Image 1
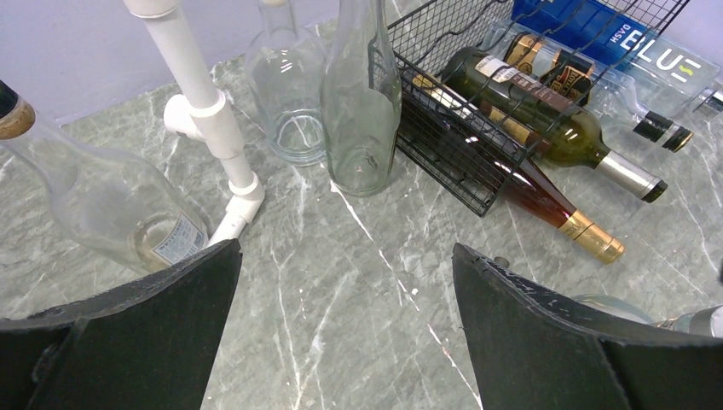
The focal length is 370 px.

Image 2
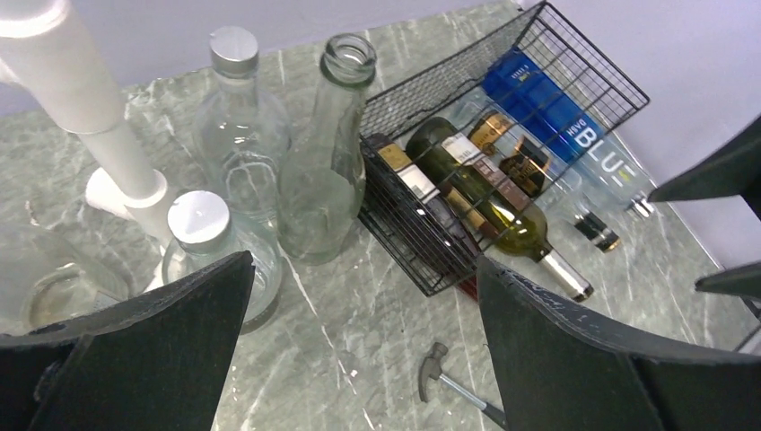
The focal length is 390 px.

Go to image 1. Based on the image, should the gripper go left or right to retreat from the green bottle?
left
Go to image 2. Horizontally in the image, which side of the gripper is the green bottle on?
right
